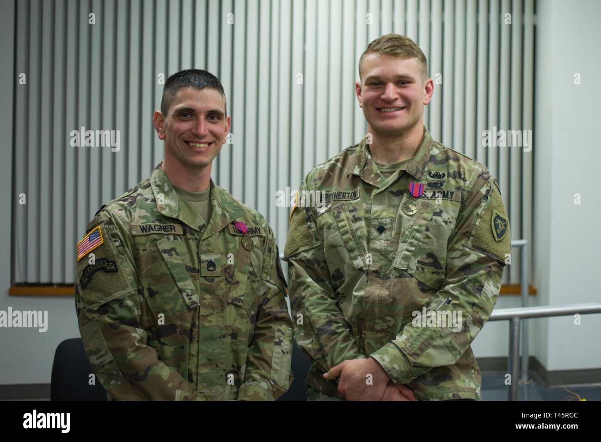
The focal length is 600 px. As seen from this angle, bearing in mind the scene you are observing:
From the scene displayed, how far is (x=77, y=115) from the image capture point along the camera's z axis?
13.3 ft

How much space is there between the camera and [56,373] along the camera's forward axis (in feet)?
7.86

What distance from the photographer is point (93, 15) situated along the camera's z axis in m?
4.02

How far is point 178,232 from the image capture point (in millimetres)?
1889

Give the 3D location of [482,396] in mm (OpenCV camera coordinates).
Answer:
(1123, 1086, 3682)

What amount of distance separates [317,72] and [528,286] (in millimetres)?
2207

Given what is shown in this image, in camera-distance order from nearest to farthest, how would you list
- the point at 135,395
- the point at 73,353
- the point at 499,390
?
the point at 135,395 < the point at 73,353 < the point at 499,390

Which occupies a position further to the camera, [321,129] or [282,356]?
[321,129]

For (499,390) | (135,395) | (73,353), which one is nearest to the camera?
(135,395)

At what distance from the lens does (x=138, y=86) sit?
4133mm

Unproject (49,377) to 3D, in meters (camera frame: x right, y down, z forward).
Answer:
(-1.68, 1.05, 4.00)

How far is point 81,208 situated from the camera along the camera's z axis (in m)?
4.10

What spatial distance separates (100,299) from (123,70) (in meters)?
2.71

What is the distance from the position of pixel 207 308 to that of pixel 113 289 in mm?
298

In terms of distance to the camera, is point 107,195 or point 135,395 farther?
point 107,195

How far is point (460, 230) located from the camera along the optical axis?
6.39 feet

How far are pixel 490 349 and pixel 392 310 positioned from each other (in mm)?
2761

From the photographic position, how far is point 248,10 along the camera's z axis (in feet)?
13.8

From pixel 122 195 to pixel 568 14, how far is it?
346 cm

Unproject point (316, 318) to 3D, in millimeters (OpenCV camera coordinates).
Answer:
(54, 318, 1950)

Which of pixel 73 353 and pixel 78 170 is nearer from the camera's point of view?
pixel 73 353

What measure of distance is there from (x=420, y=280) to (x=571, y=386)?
269 centimetres

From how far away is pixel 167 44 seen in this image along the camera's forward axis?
163 inches
